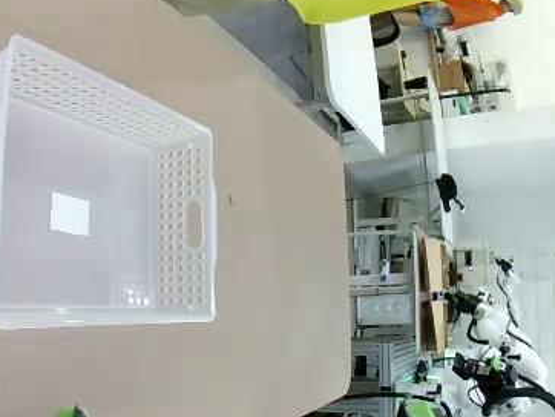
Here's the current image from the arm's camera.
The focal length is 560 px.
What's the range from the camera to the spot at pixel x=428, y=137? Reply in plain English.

In this image, the depth of the spot at pixel x=428, y=137 is roughly 4419 millimeters.

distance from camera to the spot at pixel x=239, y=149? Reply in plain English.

The distance from the camera to the spot at pixel x=239, y=149 is 841 millimeters.

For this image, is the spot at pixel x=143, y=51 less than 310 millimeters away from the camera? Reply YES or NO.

NO

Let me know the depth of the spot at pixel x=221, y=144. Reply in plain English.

From where the picture was taken, the spot at pixel x=221, y=144 is about 789 millimeters away.

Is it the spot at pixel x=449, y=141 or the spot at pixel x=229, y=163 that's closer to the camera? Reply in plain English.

Looking at the spot at pixel x=449, y=141 and the spot at pixel x=229, y=163, what sits nearer the lens is the spot at pixel x=229, y=163.

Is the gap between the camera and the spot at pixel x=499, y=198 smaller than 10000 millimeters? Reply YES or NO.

YES

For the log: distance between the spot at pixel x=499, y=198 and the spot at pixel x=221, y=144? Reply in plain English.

The estimated distance from the spot at pixel x=221, y=144 to the spot at pixel x=499, y=198 is 4523 millimeters.

